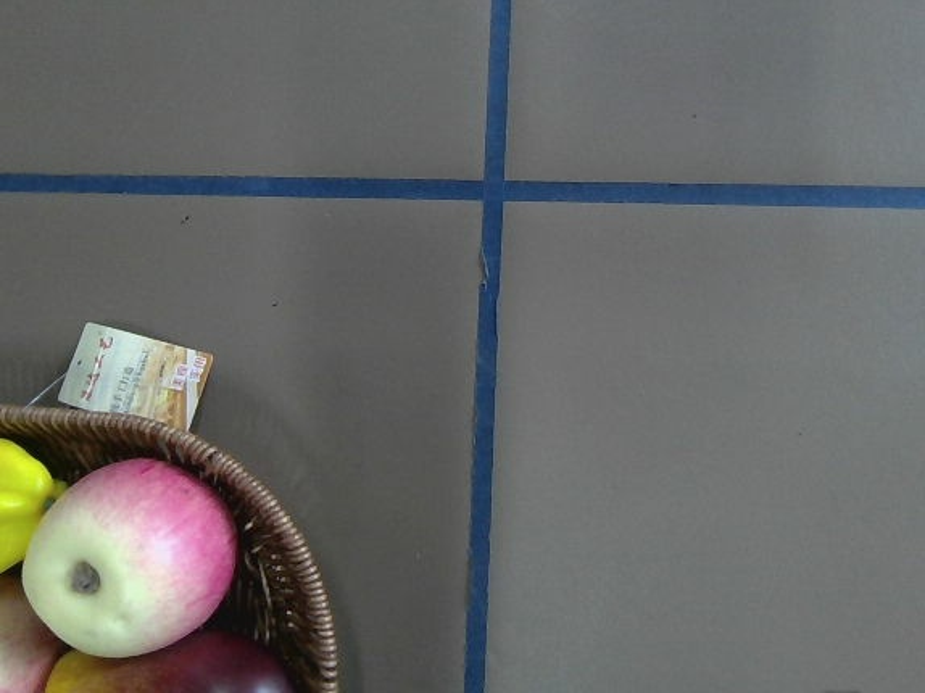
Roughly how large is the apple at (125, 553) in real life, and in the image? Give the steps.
True span ≈ 7.8 cm
Opposite edges: (66, 493), (198, 626)
Span in the image = sqrt((198 - 66)^2 + (626 - 493)^2) = 187 px
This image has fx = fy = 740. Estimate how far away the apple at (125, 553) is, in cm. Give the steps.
Distance = focal length * true span / span in the image = 740 * 7.8 / 187 = 30.9 cm
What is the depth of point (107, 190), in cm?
38.7
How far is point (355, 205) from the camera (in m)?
0.38
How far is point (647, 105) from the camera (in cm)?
36.1
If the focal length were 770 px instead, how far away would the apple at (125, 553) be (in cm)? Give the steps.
Distance = focal length * true span / span in the image = 770 * 7.8 / 187 = 32.1 cm
